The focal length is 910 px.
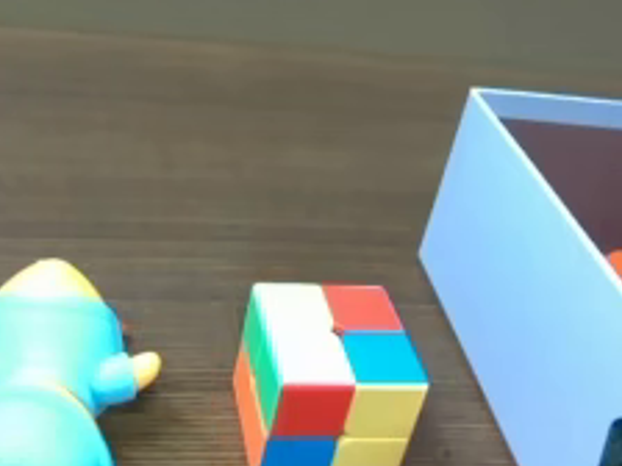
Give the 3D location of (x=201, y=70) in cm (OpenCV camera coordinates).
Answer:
(-7.2, -10.5, 57.4)

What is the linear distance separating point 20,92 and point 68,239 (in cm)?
14.5

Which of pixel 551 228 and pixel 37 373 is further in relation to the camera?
pixel 551 228

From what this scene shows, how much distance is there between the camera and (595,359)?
0.981 feet

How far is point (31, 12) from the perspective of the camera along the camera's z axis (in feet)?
1.913

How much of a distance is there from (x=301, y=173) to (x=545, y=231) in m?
0.189

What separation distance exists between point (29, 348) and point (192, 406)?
0.073 metres

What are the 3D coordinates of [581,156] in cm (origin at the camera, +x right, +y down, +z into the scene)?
(11.9, -3.5, 42.5)

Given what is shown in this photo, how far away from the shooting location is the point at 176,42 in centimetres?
60.4

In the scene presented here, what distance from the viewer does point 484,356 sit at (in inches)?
14.74

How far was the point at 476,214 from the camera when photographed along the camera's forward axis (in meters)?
0.385

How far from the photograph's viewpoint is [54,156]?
45.8cm

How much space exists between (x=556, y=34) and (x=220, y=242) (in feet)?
1.179

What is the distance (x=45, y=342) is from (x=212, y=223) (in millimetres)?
158

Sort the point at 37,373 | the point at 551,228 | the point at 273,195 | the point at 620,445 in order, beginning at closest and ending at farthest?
the point at 620,445, the point at 37,373, the point at 551,228, the point at 273,195

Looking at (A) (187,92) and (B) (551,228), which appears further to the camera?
(A) (187,92)

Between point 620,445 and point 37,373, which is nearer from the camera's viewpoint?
point 620,445

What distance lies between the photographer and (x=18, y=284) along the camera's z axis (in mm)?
304

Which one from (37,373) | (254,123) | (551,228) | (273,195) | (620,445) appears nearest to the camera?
(620,445)

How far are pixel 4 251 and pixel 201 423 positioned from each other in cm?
12.4

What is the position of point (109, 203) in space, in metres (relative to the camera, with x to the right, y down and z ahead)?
(-0.099, -0.014, 0.433)

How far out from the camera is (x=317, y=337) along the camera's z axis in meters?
0.307

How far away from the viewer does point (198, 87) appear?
1.818 ft
